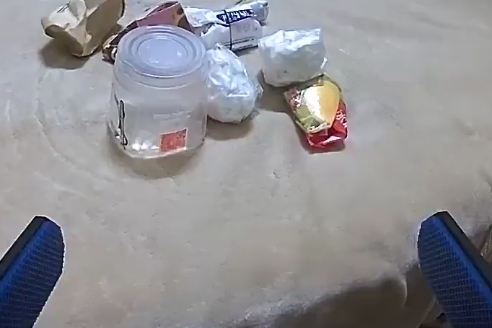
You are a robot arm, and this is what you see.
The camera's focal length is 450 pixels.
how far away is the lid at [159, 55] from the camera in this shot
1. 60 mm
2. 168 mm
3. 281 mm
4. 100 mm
3.
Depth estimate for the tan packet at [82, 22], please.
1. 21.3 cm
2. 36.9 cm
2.
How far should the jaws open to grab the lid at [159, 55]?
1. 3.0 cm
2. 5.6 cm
2.
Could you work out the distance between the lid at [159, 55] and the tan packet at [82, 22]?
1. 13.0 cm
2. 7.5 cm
1.
